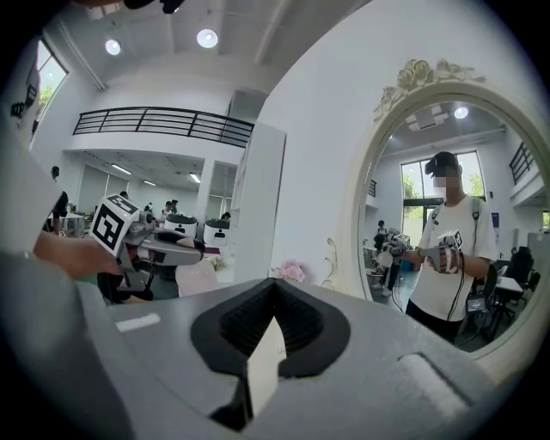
<question>How far does pixel <333, 174> sit from pixel <204, 123> in metres? Number only.</question>
<answer>3.347</answer>
<question>How far does pixel <360, 226> sit from pixel <253, 175> in metres? Number only.</question>
<answer>0.687</answer>
<question>How far does pixel <360, 198> sit from pixel <200, 124> in metres? Number only.</question>
<answer>3.483</answer>
<question>Tell me how far into the scene pixel <360, 198> sits, measured from the camera. (in metres) Number only.</question>
<answer>0.313</answer>
<question>Tell me the distance between the camera and pixel <333, 174>. (in metres) Number only.</question>
<answer>0.411</answer>
